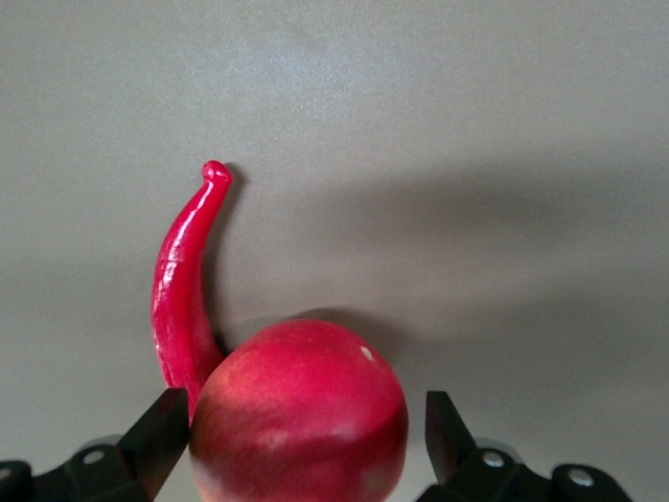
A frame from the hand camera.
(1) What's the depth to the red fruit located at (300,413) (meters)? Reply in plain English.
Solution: Relative to the camera, the red fruit located at (300,413) sits at a depth of 0.119 m.
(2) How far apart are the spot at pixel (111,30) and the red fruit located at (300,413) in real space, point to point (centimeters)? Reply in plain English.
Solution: Between the spot at pixel (111,30) and the red fruit located at (300,413), the distance is 16.5 cm.
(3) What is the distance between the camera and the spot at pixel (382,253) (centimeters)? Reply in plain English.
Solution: The camera is separated from the spot at pixel (382,253) by 17.0 cm.
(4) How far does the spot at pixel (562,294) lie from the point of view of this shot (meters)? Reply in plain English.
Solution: The distance from the camera to the spot at pixel (562,294) is 0.164 m.
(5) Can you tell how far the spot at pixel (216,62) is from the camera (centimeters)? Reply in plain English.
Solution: The estimated depth of the spot at pixel (216,62) from the camera is 16.0 cm.
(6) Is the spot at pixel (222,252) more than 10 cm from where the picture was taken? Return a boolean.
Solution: True
